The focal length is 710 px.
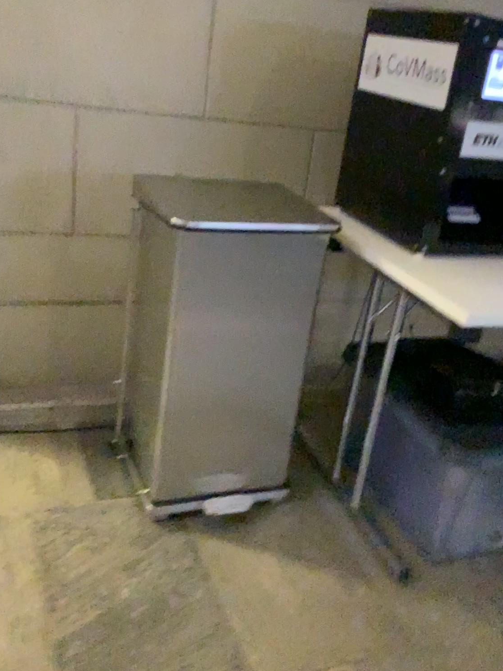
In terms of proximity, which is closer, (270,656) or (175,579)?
(270,656)

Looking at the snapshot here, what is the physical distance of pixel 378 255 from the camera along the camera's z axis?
62.9 inches

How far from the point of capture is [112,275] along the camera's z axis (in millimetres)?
2282

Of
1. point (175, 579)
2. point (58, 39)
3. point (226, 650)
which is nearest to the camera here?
point (226, 650)

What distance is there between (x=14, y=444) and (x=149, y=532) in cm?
52

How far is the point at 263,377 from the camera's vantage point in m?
1.71

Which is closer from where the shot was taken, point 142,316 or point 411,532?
point 411,532

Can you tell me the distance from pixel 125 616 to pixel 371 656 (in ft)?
1.68

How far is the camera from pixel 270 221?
62.5 inches

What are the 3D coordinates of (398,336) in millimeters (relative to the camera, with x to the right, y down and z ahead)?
(437, 3, 2110)

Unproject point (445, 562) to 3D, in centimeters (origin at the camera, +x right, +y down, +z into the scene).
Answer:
(48, 56, 177)

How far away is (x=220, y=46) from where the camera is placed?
209 cm

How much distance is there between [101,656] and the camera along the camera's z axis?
138cm

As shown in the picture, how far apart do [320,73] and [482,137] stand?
0.85 metres

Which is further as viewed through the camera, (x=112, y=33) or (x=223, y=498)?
(x=112, y=33)

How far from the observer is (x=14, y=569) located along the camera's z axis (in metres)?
1.56

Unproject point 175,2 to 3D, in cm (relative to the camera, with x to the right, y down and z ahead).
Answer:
(-21, -94, 200)

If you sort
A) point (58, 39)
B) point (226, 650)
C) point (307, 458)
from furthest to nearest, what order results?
point (307, 458)
point (58, 39)
point (226, 650)

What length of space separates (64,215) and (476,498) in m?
1.40

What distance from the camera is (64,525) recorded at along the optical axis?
1714 millimetres

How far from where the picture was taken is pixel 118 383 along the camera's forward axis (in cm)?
221

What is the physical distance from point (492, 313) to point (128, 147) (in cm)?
122

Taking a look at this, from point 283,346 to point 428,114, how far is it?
618mm
